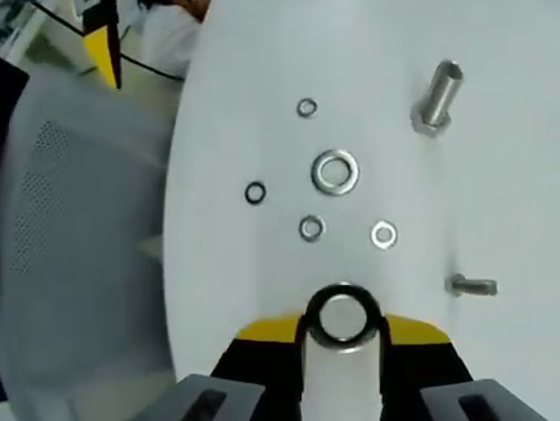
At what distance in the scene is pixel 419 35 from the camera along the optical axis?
8.47 inches

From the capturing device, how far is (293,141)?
0.729 feet

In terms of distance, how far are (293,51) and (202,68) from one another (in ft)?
0.338

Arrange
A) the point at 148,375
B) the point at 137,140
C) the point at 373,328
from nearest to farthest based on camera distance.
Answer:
the point at 373,328 < the point at 148,375 < the point at 137,140

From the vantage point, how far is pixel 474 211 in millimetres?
172

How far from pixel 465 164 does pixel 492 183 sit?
2.9 cm

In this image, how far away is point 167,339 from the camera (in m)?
0.223

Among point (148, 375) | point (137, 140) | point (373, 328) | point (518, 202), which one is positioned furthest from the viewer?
point (137, 140)

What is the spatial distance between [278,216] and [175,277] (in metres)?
0.107

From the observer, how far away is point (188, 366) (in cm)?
20.7

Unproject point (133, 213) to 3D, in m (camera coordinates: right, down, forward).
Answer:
(-0.144, 0.005, 0.244)

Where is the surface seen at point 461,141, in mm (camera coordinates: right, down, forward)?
(145, -56, 185)

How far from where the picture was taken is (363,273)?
18.6 cm

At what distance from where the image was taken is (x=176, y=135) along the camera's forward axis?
25.9cm

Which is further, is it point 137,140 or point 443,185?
point 137,140

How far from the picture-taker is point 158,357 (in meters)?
0.219

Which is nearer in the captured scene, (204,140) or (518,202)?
(518,202)

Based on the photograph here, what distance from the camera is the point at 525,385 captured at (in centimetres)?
12.5

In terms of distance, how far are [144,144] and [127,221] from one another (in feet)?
0.251

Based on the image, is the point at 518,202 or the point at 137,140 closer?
the point at 518,202

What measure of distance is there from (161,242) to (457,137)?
27.7 centimetres

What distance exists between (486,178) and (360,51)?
16.5 centimetres

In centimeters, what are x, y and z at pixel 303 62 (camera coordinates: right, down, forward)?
(1.8, -14.2, 23.9)
